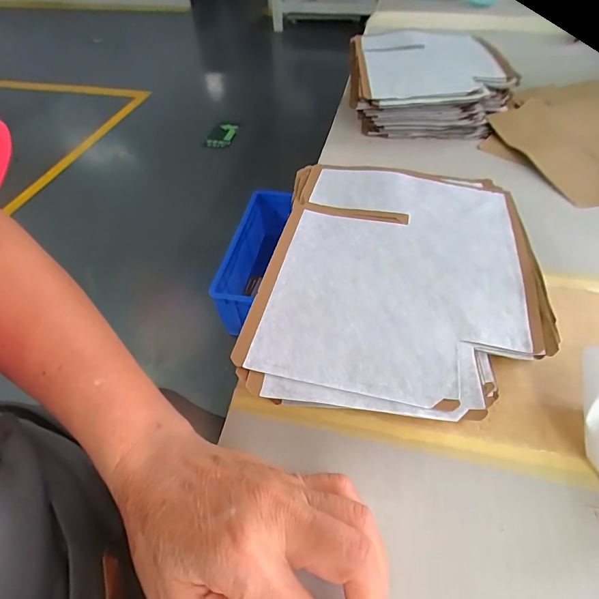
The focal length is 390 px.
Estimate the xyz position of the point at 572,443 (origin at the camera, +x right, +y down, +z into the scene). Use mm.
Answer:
(174, 92, 247)

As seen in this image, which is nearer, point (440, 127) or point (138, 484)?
point (138, 484)

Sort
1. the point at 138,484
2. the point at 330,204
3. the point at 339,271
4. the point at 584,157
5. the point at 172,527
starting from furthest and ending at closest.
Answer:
the point at 584,157, the point at 330,204, the point at 339,271, the point at 138,484, the point at 172,527

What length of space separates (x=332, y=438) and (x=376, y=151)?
0.40 meters

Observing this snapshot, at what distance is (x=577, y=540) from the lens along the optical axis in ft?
0.70

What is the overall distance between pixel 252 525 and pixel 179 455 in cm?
6.3

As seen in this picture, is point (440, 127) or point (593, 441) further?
point (440, 127)

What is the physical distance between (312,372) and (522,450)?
0.14 m

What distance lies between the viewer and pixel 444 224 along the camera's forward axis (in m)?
0.33

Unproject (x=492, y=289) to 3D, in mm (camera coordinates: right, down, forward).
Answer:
(141, -7, 281)

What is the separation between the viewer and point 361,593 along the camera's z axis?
6.29 inches

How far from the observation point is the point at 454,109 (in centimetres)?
47.1

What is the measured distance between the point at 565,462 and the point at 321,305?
0.594 ft

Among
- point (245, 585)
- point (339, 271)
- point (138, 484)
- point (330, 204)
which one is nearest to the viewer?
point (245, 585)

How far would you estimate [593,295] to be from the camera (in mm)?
327

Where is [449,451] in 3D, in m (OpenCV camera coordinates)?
(0.096, 0.096, 0.245)

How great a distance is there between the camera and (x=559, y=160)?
456 mm

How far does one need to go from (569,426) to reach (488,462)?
6.5 cm

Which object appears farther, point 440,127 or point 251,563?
point 440,127

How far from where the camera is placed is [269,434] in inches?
9.83

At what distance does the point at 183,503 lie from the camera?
0.18 metres

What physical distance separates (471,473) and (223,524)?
0.15 metres

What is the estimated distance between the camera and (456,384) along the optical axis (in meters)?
0.23
